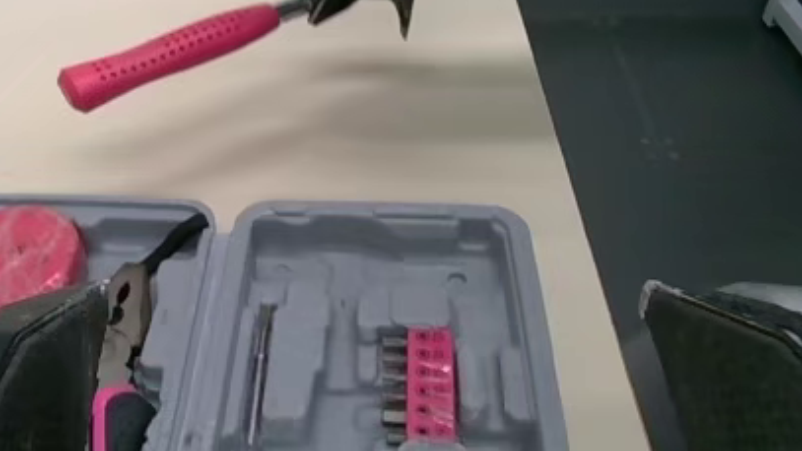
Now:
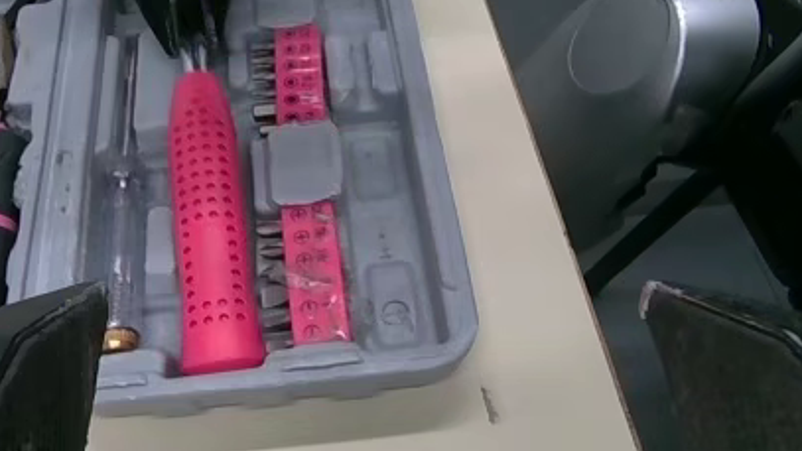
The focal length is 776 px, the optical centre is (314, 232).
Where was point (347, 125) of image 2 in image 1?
[473, 441]
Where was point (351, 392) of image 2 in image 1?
out of view
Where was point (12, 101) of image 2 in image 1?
[144, 361]
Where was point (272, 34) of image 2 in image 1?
[406, 333]
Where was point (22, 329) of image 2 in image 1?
on the gripper
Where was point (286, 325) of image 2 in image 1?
out of view
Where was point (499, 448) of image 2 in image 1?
out of view
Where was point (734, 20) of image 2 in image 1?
out of view
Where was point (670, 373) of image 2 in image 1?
on the gripper
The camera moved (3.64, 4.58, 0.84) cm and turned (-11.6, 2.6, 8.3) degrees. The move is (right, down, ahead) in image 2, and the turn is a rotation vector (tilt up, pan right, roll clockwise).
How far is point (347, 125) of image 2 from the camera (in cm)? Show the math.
Same point in image 1: (473, 441)
Lens distortion: small
Corrected for the turn = (473, 441) rotated by (11.6, -2.6, -8.3) degrees = (449, 257)
Parallax in y = 257 - 125 = 132 px
Pixels from centre = 257 - 232 = 25 px
Depth = (focal length * move down - pixels from centre * move ahead) / parallax = (776 * 4.58 - 25 * 0.84) / 132 = (3554.08 - 21) / 132 = 3533.08 / 132 = 26.8 cm
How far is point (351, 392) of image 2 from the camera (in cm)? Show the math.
Same point in image 1: out of view, so can't triangulate
Depth by eye: about 21.3 cm
